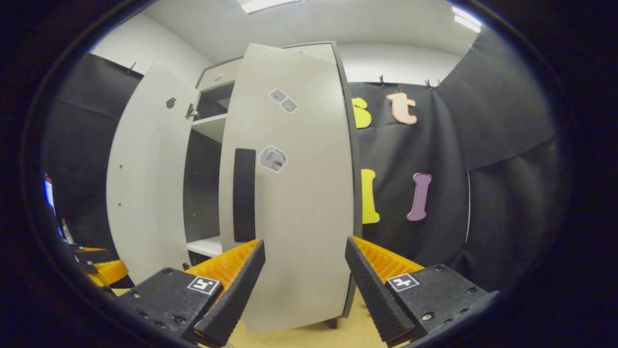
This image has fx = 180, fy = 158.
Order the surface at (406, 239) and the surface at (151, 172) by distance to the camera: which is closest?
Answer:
surface at (151, 172)
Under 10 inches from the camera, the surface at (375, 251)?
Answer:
yep
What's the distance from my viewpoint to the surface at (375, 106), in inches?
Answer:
36.0
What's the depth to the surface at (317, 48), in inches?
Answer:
16.9
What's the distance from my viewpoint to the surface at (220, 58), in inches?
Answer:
59.8
